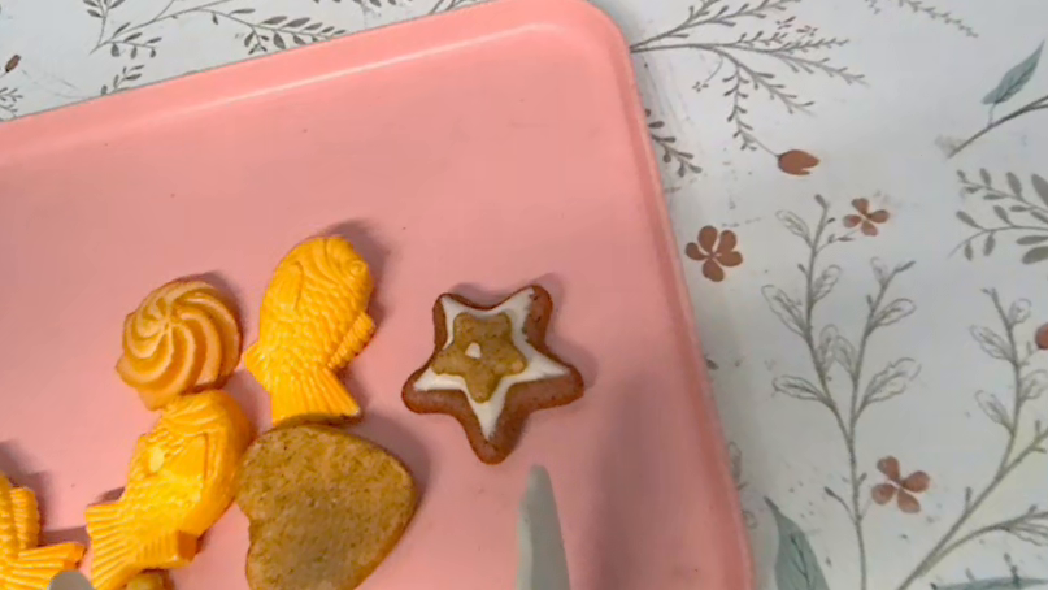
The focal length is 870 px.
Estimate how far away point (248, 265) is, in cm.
29.6
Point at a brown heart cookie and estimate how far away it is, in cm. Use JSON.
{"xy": [330, 494], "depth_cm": 24.1}
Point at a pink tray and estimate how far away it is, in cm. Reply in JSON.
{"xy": [452, 137], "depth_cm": 30.2}
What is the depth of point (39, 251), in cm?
31.6
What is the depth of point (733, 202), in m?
0.274
